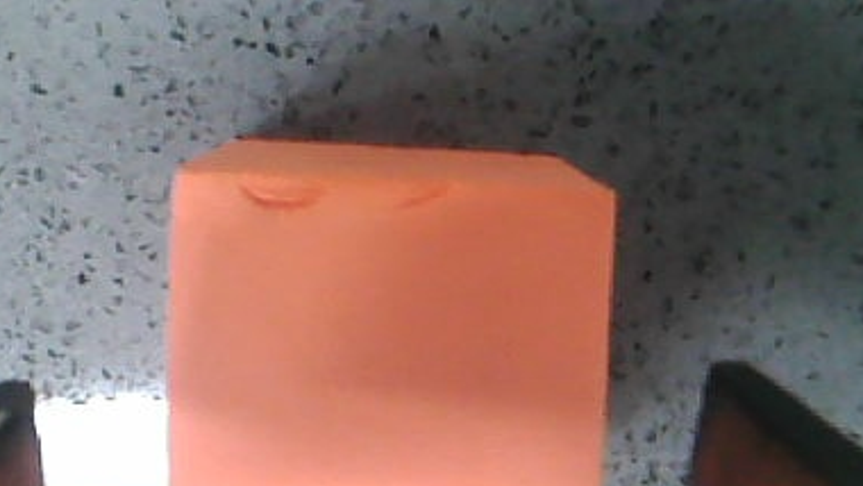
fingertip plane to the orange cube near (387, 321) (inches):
1.4
